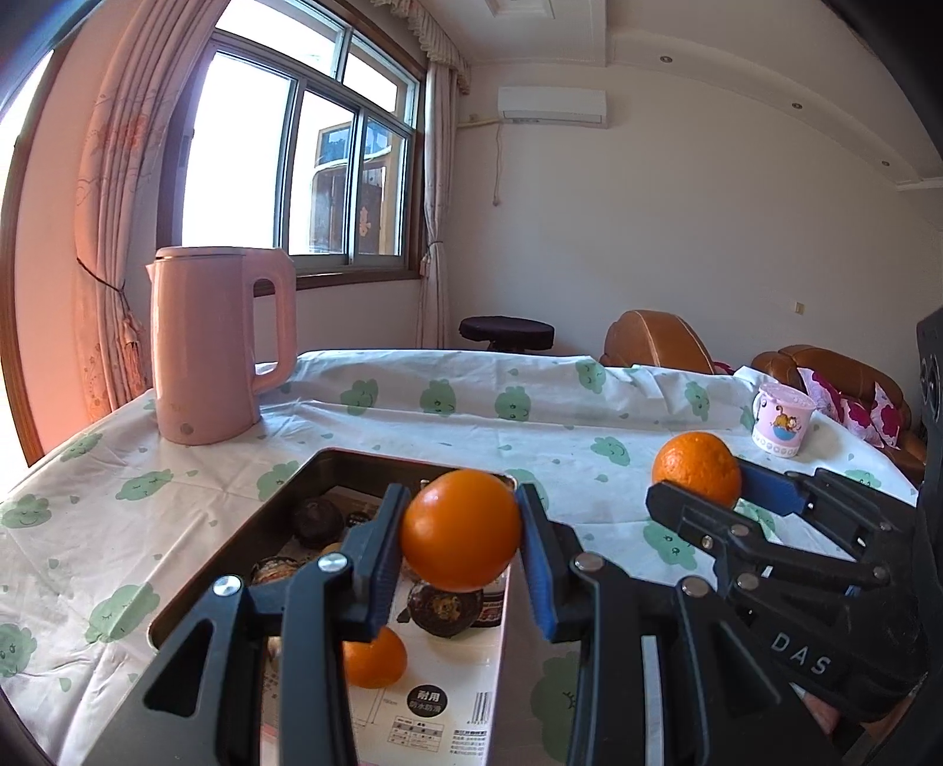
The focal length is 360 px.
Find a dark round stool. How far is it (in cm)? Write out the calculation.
Position in the image: (507, 333)
Edge pixels: (458, 330), (554, 338)
Size in the image = √((554 - 458)² + (338 - 330)²) = 96 px
Physical size ≈ 57.8 cm
Distance = focal length · physical size / size in the image = 360 · 57.8 / 96 = 216.8 cm
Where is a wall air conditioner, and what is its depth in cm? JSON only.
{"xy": [551, 106], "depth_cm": 181.7}
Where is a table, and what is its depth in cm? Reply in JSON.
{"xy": [472, 425], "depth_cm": 41.1}
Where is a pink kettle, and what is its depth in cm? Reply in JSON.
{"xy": [218, 345], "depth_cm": 31.7}
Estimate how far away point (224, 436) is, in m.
0.337
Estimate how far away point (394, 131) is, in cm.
175.5
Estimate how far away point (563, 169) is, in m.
2.077
